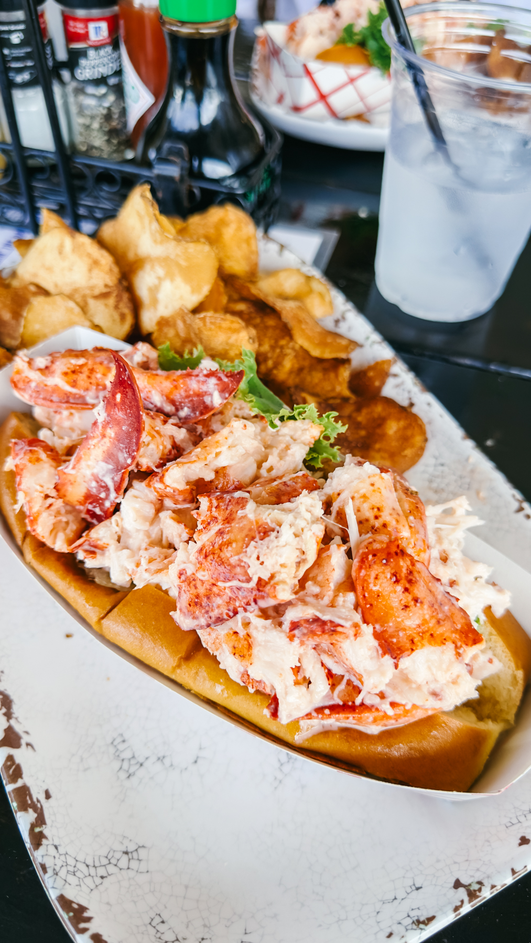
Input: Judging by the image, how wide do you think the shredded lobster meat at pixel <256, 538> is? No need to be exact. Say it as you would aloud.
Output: sixty-six millimetres
